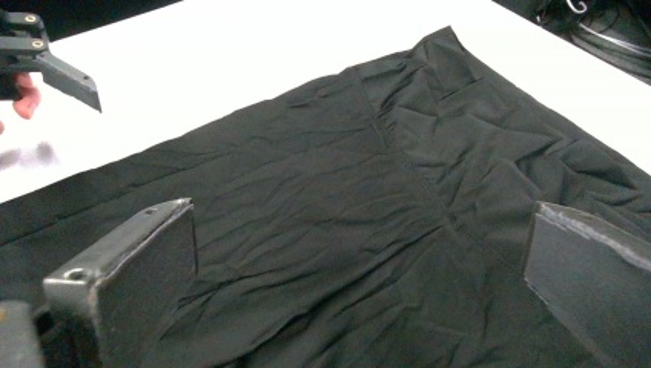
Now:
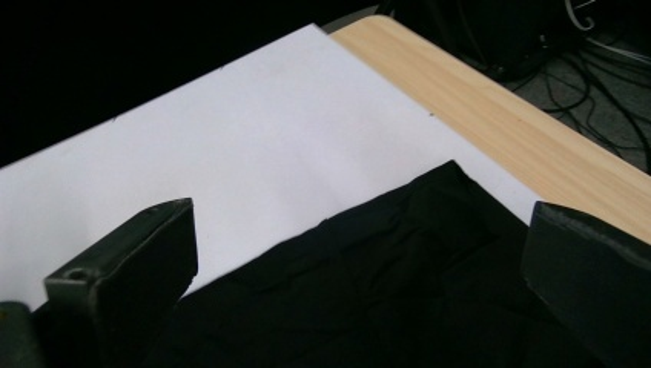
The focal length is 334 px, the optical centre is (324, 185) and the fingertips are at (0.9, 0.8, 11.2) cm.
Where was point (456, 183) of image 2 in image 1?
[452, 40]
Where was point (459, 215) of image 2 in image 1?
[453, 62]
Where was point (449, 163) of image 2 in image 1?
[446, 28]
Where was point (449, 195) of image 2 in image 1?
[446, 48]
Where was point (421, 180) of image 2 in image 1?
[424, 39]
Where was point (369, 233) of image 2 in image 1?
[382, 72]
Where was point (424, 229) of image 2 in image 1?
[426, 67]
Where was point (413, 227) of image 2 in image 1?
[417, 67]
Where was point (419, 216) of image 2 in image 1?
[423, 60]
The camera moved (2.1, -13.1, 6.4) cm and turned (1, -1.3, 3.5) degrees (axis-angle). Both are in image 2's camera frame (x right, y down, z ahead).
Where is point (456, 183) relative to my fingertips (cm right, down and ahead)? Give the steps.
In image 1: (452, 40)
Lens distortion: small
Without the rotation = (452, 40) rotated by (-1, 1.3, -3.5) degrees = (451, 38)
Shift in y = 38 − 183 = -145 px
Pixels from centre = 38 − 185 = -147 px
Depth = (focal length × move down − pixels from centre × move ahead) / shift = (334 × (-13.1) − (-147) × 6.4) / (-145) = (-4375.4 − (-940.8)) / (-145) = -3434.6 / (-145) = 23.7 cm
Right of the camera = (x − centre x) × depth / focal length = (456 − 324) × 23.7 / 334 = 9.4 cm
Down from the camera = (y − centre y) × depth / focal length = (183 − 185) × 23.7 / 334 = -0.1 cm
From the fingertips = (right, down, depth) − fingertips = (9.4, -0.1, 23.7) − (0.9, 0.8, 11.2) = (8.5, -0.9, 12.5) cm
Would the fingertips close on that exact spot? no
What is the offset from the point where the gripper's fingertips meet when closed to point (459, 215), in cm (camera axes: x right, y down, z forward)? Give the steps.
In image 1: (453, 62)
Lens distortion: small
Without the rotation = (453, 62) rotated by (-1, 1.3, -3.5) degrees = (453, 60)
Shift in y = 60 − 215 = -155 px
Pixels from centre = 60 − 185 = -125 px
Depth = (focal length × move down − pixels from centre × move ahead) / shift = (334 × (-13.1) − (-125) × 6.4) / (-155) = (-4375.4 − (-800)) / (-155) = -3575.4 / (-155) = 23.1 cm
Right of the camera = (x − centre x) × depth / focal length = (459 − 324) × 23.1 / 334 = 9.3 cm
Down from the camera = (y − centre y) × depth / focal length = (215 − 185) × 23.1 / 334 = 2.1 cm
From the fingertips = (right, down, depth) − fingertips = (9.3, 2.1, 23.1) − (0.9, 0.8, 11.2) = (8.4, 1.3, 11.9) cm
Would the fingertips close on that exact spot? no
